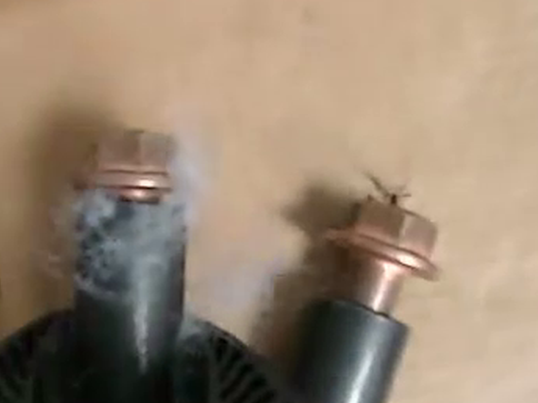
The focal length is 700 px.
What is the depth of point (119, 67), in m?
0.15
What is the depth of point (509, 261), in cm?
13.5
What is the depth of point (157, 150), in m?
0.12
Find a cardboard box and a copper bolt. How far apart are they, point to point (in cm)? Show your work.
Cardboard box: pixel (410, 5), depth ≈ 14.3 cm
Copper bolt: pixel (387, 239), depth ≈ 12.3 cm
Gap across the image ≈ 4.8 cm
Depth gap = 14.3 − 12.3 = 2.0 cm
Total distance = √(gap across the image² + depth gap²) = √(4.8² + 2.0²) = 5.2 cm
